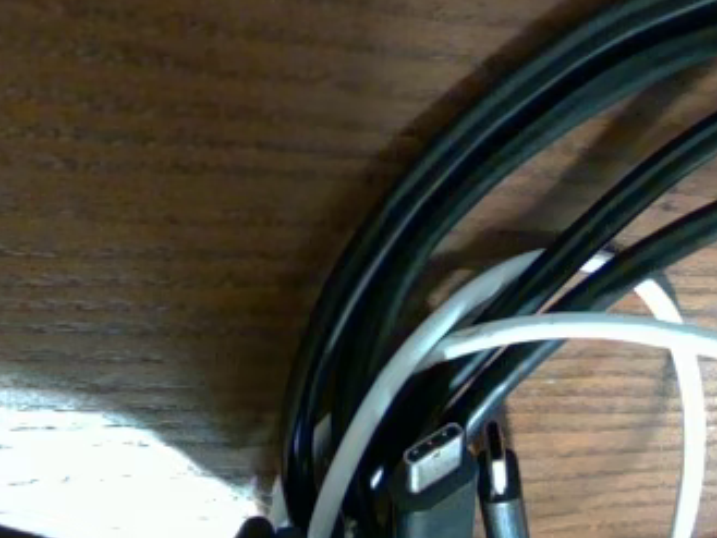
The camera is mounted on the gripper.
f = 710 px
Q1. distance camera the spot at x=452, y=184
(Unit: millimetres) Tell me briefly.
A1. The spot at x=452, y=184 appears at a camera distance of 82mm.

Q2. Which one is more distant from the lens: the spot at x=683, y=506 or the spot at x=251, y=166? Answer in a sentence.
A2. For the spot at x=683, y=506 versus the spot at x=251, y=166, the deeper object is the spot at x=683, y=506.

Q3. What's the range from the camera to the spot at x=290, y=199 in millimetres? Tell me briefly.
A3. The camera is separated from the spot at x=290, y=199 by 80mm.

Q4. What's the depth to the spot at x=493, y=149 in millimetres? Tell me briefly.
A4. The depth of the spot at x=493, y=149 is 84mm.

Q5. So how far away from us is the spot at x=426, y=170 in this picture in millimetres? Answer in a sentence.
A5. The spot at x=426, y=170 has a depth from the camera of 81mm.

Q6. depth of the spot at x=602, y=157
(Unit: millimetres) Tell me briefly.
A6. From the lens, the spot at x=602, y=157 is about 91mm away.

